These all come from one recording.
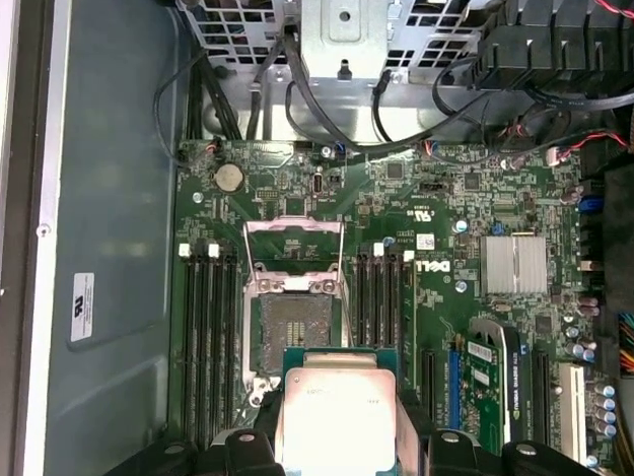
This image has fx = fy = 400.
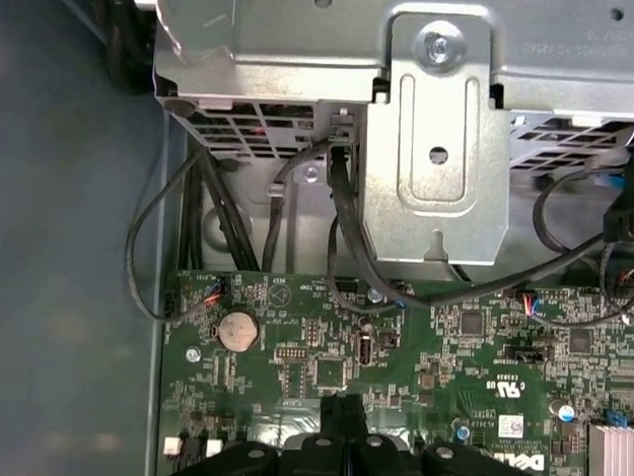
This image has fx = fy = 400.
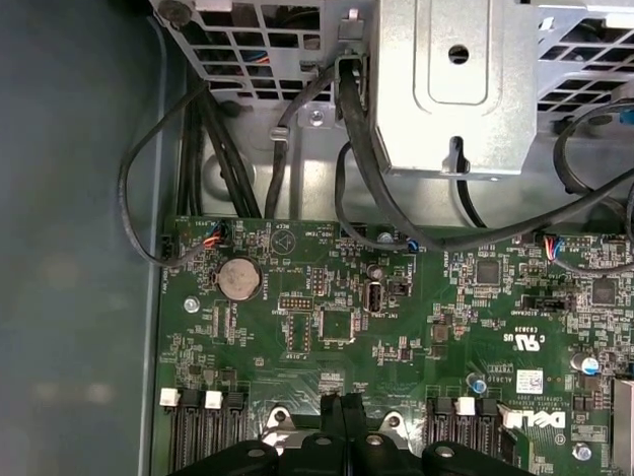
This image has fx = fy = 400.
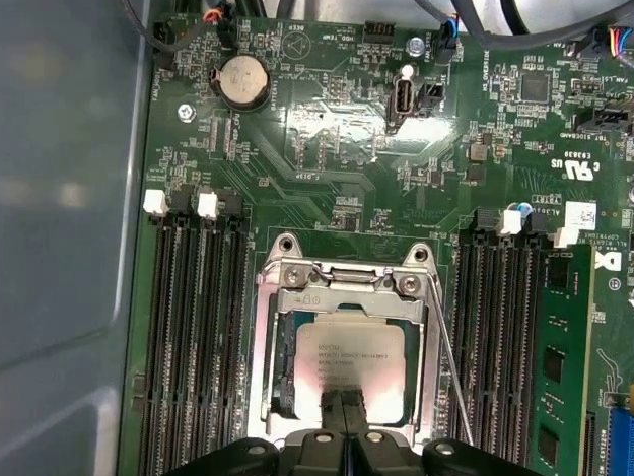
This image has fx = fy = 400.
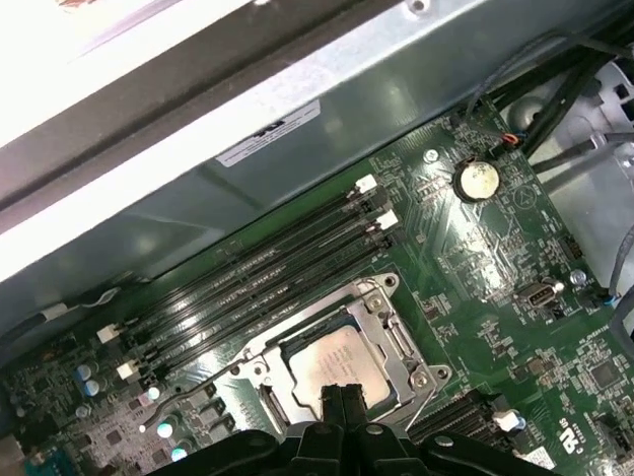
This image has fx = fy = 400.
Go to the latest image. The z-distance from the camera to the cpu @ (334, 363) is 20.3 cm.
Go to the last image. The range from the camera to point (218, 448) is 9.7 cm.
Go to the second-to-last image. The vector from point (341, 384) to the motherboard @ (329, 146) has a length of 9.6 cm.
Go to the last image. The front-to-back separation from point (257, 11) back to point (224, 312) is 14.8 cm.
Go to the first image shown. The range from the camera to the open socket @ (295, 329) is 28.8 cm.
